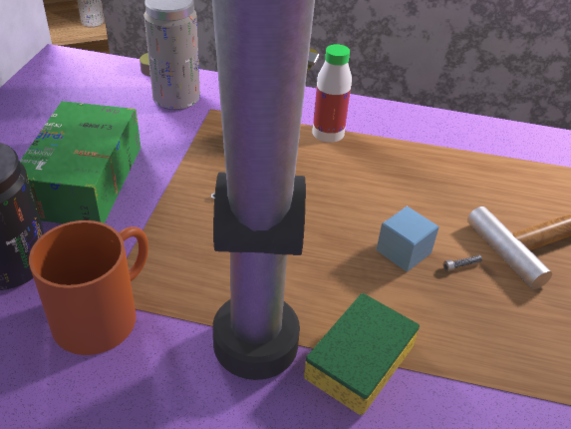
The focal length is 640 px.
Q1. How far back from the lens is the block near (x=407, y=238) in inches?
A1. ~26.9 inches

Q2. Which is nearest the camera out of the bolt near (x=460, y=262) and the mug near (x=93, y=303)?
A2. the mug

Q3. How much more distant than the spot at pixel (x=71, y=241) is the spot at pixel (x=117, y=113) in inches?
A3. ~7.4 inches

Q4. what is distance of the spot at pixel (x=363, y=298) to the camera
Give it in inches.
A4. ~24.9 inches

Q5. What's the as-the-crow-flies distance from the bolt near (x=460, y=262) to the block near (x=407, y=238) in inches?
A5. ~2.9 inches

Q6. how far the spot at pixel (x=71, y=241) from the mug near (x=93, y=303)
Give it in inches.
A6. ~3.2 inches

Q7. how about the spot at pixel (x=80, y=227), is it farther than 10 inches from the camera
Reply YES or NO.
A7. YES

